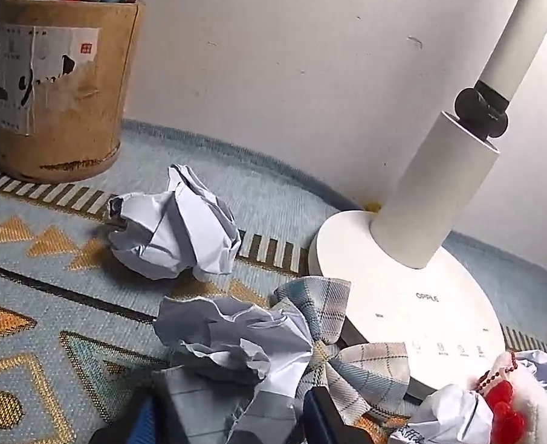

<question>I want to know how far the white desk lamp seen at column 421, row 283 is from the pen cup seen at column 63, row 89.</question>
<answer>roughly 25.1 cm</answer>
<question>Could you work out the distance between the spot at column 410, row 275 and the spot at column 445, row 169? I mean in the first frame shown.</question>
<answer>roughly 7.5 cm</answer>
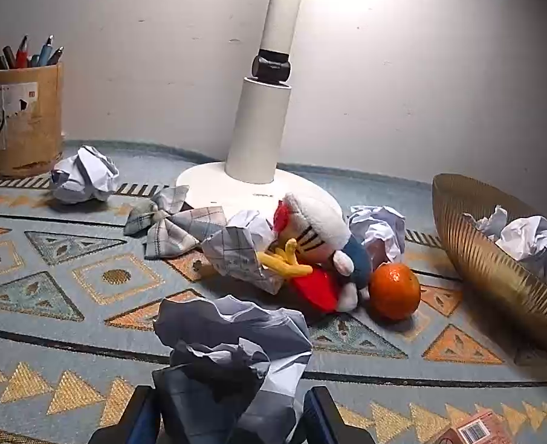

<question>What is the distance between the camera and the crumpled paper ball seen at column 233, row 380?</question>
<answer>roughly 10.0 cm</answer>
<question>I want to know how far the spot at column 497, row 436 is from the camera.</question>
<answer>roughly 14.8 cm</answer>
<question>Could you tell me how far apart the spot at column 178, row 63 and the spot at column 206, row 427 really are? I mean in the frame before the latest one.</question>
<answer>roughly 25.1 cm</answer>
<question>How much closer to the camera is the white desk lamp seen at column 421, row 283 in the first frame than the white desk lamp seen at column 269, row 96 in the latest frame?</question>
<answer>9.6 cm</answer>
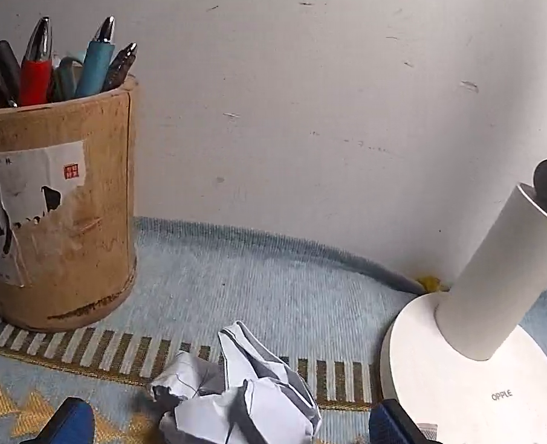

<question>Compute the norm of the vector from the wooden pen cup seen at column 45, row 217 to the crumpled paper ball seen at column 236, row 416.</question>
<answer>roughly 10.9 cm</answer>
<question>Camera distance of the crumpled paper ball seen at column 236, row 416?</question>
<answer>roughly 11.0 cm</answer>
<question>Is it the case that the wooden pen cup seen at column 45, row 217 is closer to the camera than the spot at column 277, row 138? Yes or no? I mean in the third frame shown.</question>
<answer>yes</answer>
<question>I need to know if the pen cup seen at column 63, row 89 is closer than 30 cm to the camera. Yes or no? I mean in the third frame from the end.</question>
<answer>yes</answer>
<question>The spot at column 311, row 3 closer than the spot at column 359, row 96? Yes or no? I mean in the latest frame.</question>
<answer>yes</answer>
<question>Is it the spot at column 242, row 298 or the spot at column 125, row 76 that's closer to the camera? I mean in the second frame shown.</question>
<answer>the spot at column 242, row 298</answer>
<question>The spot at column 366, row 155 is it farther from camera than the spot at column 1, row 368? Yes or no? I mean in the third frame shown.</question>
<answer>yes</answer>
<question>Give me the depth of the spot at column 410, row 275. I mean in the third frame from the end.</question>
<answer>roughly 23.6 cm</answer>
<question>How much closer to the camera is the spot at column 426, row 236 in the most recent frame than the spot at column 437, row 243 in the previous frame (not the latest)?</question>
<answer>14.6 cm</answer>
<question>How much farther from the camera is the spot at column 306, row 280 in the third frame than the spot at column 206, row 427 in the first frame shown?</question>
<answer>14.6 cm</answer>
